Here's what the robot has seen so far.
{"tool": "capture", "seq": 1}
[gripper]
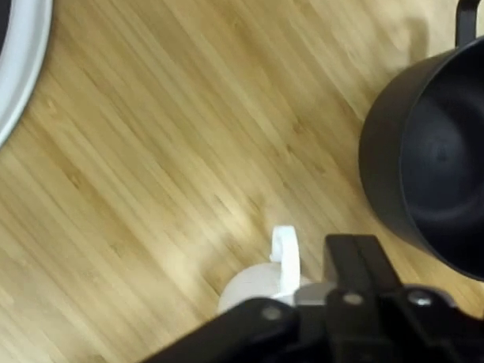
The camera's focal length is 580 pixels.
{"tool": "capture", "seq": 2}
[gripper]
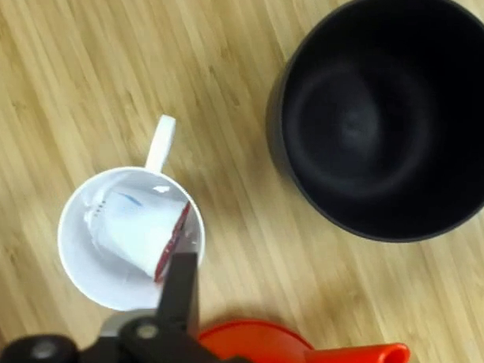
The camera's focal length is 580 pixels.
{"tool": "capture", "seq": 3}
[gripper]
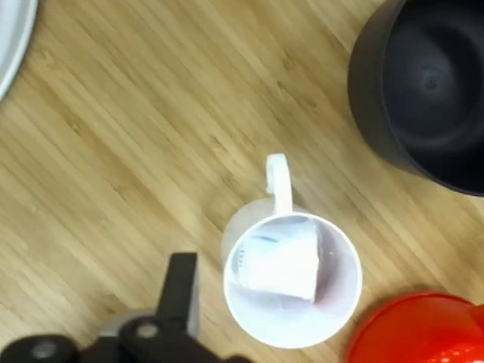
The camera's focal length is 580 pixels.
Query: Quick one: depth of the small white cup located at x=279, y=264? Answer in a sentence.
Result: Along the camera's viewing axis, the small white cup located at x=279, y=264 is 331 mm out.
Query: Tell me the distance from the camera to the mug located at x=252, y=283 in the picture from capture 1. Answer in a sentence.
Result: From the lens, the mug located at x=252, y=283 in the picture from capture 1 is about 319 mm away.
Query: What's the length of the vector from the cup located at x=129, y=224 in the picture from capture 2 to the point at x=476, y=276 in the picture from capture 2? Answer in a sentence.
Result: The distance separating the cup located at x=129, y=224 in the picture from capture 2 and the point at x=476, y=276 in the picture from capture 2 is roughly 242 mm.
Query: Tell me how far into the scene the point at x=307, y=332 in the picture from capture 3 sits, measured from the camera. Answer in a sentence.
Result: The camera sees the point at x=307, y=332 in the picture from capture 3 at a depth of 313 mm.
